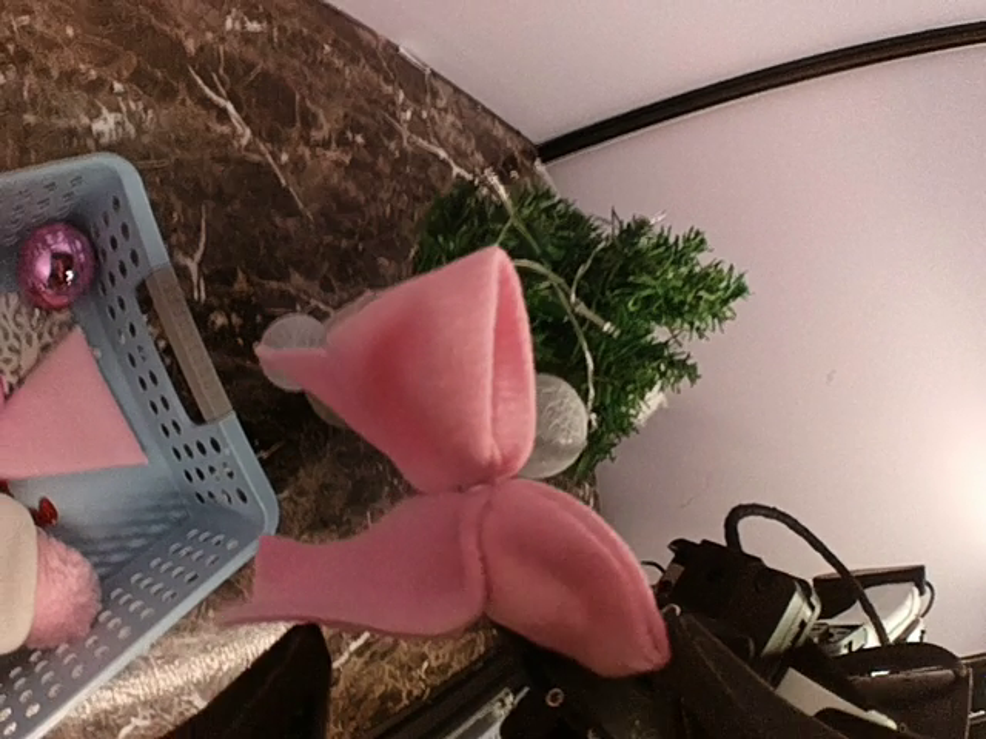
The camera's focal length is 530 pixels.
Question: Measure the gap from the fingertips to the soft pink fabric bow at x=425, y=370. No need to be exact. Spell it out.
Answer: fifty-eight millimetres

